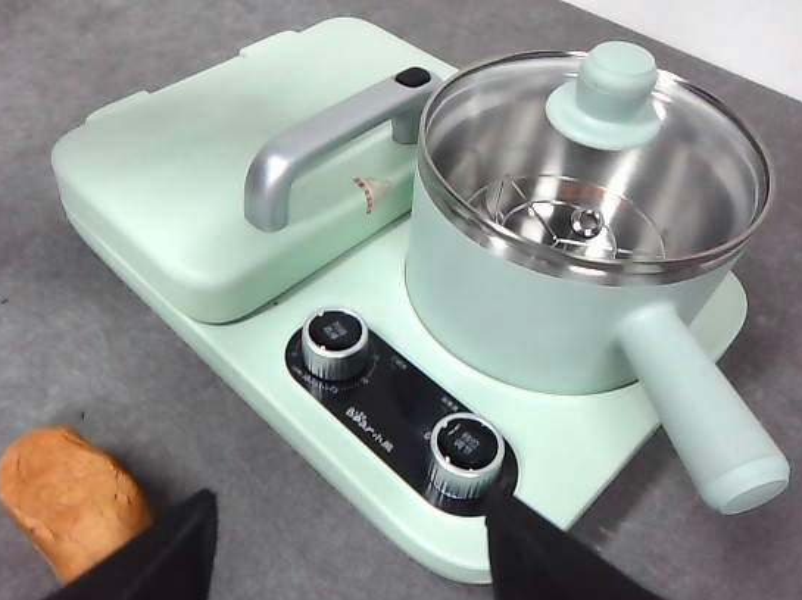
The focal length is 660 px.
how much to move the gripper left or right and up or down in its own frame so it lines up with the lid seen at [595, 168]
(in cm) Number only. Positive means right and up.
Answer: (12.2, 3.7)
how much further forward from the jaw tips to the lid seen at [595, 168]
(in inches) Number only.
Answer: 9.5
